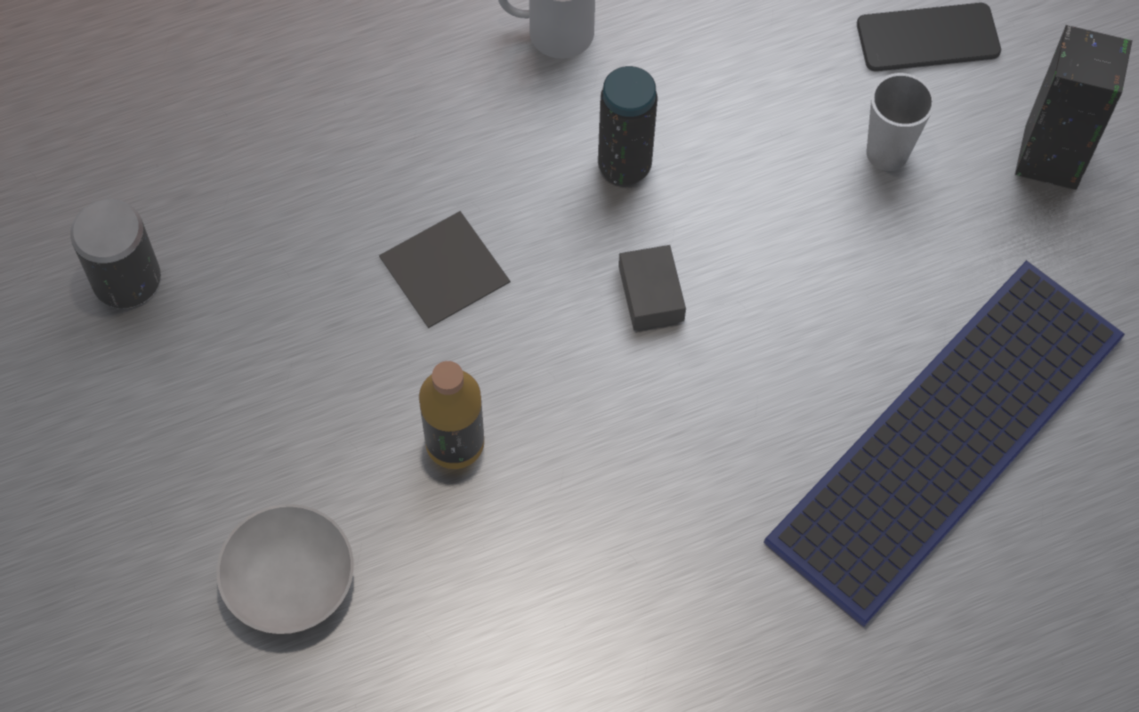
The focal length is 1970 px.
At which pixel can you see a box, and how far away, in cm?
[651,287], 206.9 cm

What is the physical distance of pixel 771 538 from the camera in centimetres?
196.6

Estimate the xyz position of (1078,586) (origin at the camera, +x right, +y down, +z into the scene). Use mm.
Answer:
(507, 230, 1961)

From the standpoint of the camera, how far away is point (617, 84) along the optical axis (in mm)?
2036

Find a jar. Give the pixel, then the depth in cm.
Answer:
(626, 125), 204.4 cm

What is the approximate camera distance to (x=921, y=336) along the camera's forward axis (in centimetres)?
208.1

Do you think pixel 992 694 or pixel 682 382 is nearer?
pixel 992 694

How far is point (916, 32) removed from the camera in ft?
7.35

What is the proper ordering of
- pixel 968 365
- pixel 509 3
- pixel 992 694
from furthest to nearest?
pixel 509 3, pixel 968 365, pixel 992 694

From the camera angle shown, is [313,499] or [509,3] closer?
[313,499]

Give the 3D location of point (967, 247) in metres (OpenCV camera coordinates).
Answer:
(0.430, -0.117, 2.128)

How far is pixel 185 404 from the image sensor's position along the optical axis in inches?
80.31

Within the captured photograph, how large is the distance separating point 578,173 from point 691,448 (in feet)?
1.14

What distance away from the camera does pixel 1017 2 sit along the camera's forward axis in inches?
89.36

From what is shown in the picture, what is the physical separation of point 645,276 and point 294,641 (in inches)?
20.65

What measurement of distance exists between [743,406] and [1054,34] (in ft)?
1.96

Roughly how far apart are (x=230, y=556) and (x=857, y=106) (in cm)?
85.4

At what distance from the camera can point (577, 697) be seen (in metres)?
1.91

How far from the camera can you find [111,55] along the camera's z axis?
222.7 cm
